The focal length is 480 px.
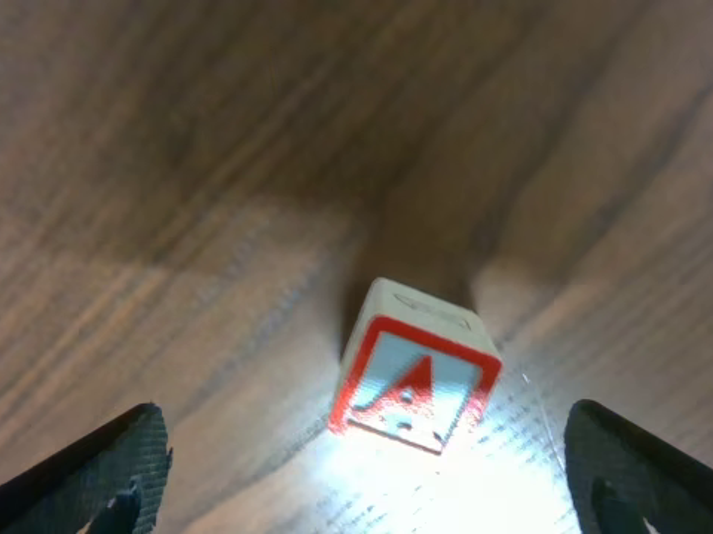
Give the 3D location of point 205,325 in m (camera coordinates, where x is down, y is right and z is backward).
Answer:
(0.016, -0.042, -0.135)

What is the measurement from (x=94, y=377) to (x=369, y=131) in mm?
106

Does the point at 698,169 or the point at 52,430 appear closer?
the point at 698,169

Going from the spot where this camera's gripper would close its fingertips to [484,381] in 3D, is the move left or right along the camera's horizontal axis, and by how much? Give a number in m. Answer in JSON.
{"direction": "right", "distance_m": 0.026}

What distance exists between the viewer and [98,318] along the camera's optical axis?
0.448ft

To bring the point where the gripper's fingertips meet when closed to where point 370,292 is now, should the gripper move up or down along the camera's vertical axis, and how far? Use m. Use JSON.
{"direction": "up", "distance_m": 0.028}

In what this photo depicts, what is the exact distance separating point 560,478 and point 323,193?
0.105 m

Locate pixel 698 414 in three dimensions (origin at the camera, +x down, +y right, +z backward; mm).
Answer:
(41, 95, -131)

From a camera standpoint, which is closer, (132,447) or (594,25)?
(132,447)

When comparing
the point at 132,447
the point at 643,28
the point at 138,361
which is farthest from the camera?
the point at 138,361

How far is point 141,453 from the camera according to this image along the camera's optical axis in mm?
84

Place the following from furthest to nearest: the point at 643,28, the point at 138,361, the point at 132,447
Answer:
the point at 138,361 → the point at 643,28 → the point at 132,447

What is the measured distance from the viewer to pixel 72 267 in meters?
0.134

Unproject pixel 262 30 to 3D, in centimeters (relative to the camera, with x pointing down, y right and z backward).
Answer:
(-5.8, -2.3, -11.8)

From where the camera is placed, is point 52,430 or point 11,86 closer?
point 11,86

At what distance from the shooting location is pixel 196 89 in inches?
4.80

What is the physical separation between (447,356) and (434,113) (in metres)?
0.060

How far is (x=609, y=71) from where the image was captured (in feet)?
0.377

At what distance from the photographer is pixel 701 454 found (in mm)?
134

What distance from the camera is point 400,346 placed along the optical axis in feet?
0.326

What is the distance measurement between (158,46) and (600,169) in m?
0.115

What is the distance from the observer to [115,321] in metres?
0.137

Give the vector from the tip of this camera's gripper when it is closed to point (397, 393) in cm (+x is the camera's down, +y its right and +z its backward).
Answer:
(-0.8, 0.8, -0.6)

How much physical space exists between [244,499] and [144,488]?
68 millimetres

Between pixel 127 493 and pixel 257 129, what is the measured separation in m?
0.085

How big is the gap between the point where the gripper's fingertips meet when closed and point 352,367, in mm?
15

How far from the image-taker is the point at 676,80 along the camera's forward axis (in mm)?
114
